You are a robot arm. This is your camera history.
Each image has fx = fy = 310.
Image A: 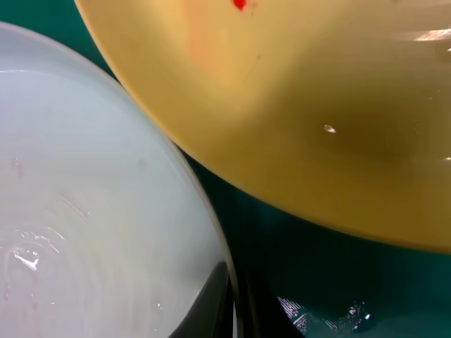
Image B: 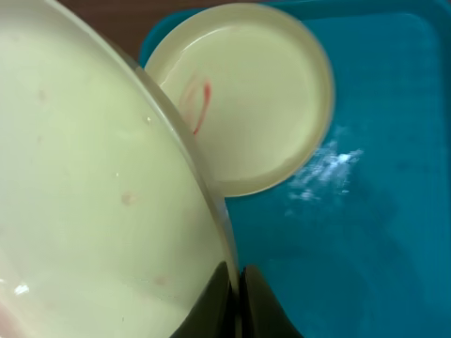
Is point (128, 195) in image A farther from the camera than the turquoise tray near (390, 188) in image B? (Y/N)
N
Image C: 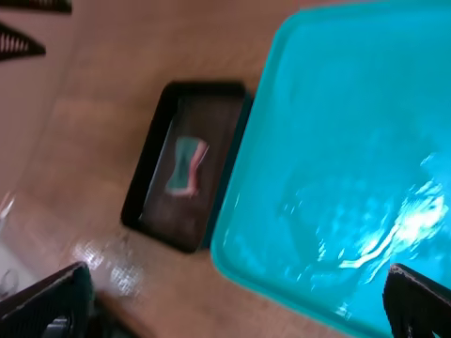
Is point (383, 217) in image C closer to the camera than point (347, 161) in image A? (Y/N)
N
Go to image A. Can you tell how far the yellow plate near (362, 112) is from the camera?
Approx. 83 mm
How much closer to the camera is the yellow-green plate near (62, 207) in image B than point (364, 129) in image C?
253 mm
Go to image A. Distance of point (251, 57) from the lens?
Approx. 89 mm
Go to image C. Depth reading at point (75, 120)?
Approx. 794 mm
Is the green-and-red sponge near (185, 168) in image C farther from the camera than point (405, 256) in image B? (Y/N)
Y
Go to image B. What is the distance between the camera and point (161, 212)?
Approx. 107 mm
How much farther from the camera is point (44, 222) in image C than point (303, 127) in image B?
452 mm
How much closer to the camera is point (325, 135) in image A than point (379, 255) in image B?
171 mm
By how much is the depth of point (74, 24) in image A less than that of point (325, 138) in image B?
174 mm
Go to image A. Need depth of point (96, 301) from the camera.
Approx. 119 mm
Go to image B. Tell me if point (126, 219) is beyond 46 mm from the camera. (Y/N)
Y
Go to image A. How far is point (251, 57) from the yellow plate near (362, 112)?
Approx. 35 mm
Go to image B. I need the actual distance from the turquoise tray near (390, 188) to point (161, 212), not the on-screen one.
Approx. 229 mm
